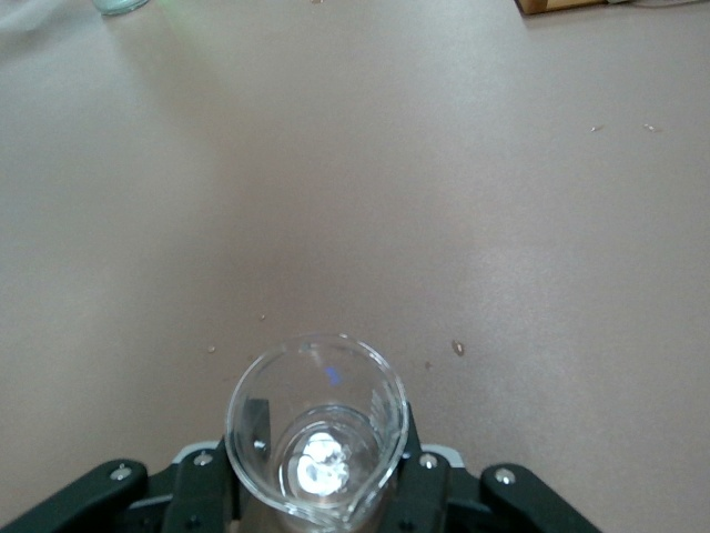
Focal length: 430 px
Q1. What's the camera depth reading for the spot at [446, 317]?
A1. ~7.6 inches

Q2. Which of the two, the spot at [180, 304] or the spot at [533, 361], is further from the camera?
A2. the spot at [180, 304]

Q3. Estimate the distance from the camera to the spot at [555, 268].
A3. ~7.9 inches

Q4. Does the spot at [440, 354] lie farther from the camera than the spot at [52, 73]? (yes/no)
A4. no

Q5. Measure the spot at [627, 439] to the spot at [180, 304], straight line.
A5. ~8.2 inches

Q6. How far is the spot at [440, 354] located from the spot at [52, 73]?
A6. ~19.7 inches

